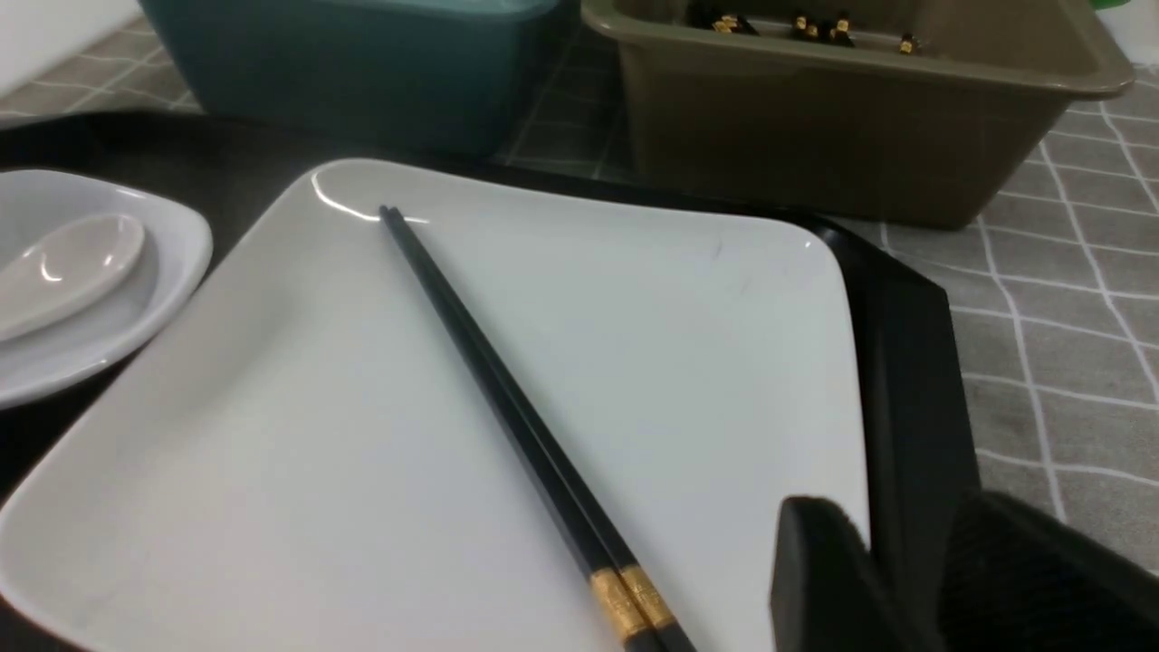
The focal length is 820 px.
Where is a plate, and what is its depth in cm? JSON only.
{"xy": [279, 503], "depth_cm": 26.3}
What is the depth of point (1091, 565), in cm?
8.6
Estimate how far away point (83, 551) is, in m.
0.240
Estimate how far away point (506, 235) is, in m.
0.367
